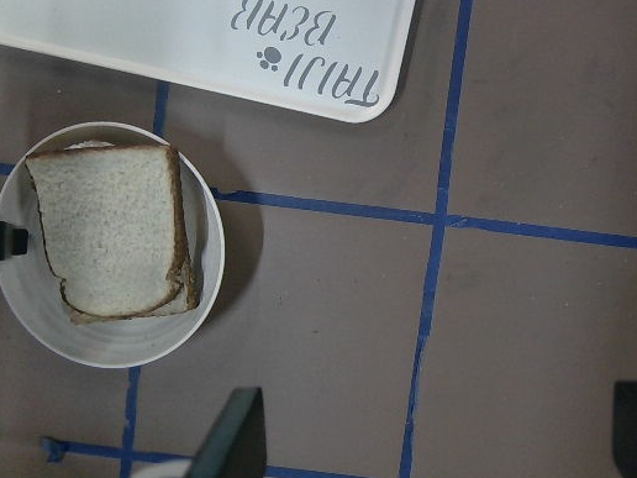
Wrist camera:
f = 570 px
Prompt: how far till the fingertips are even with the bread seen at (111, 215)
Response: Roughly 29.6 cm ahead of the tips.

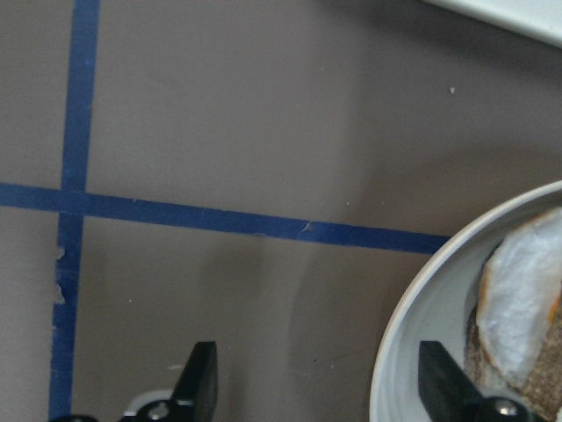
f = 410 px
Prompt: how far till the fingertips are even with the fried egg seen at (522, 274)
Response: Roughly 1.2 cm ahead of the tips.

